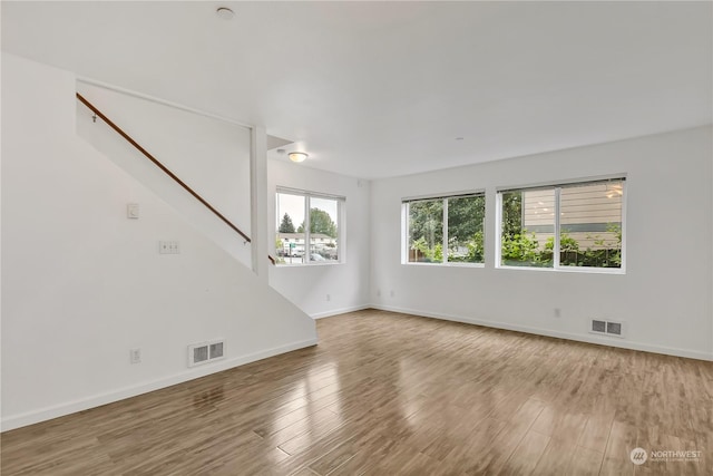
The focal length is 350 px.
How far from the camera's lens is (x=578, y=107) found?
3.29 meters

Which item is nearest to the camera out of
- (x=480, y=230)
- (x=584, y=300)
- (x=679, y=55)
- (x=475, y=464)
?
(x=475, y=464)

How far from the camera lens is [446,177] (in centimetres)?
595

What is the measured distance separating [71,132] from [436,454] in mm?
3426

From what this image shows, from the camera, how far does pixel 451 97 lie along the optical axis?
3.08m

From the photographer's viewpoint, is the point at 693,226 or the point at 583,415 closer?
the point at 583,415

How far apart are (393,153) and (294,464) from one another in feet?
12.9

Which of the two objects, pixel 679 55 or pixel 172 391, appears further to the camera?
pixel 172 391

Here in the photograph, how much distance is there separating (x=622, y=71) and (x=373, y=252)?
4.88 metres

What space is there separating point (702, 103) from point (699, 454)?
2942 mm

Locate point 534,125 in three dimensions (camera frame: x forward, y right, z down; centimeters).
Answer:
(378, 192, -122)

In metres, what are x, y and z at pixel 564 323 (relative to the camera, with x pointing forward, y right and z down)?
(4.70, 2.80, 1.16)

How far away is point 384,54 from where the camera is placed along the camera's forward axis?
7.87ft

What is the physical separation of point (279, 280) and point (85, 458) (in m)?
3.35

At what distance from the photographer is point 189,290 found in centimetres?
328

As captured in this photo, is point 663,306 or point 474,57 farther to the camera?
point 663,306

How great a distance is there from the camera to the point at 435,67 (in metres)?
2.57

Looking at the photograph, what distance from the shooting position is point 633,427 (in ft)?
7.97

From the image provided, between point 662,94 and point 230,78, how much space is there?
3.64 metres

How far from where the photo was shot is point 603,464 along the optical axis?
203 centimetres

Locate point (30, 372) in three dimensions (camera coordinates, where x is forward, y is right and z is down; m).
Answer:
(2.43, -2.27, 0.94)

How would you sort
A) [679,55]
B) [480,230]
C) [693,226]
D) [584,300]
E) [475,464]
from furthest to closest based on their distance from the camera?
1. [480,230]
2. [584,300]
3. [693,226]
4. [679,55]
5. [475,464]

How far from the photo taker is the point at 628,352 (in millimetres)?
4105
